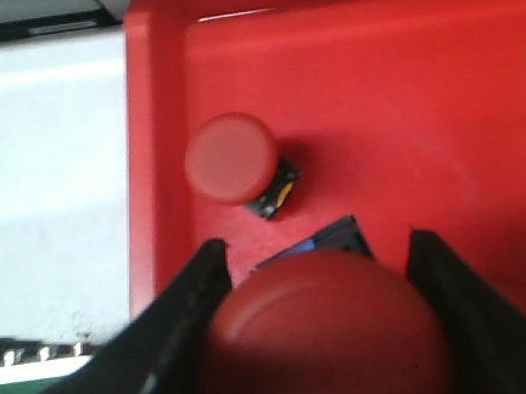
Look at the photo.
**The red tray near column 503, row 96 from the red button near column 233, row 151, distance?
A: 34.0 cm B: 74.8 cm C: 15.5 cm**
C

**Give me the width of the red button near column 233, row 151, please.
A: 3.8 cm B: 5.4 cm**
A

**Which sits further from the lens, the red tray or the red button near column 233, row 151?
A: the red tray B: the red button**
A

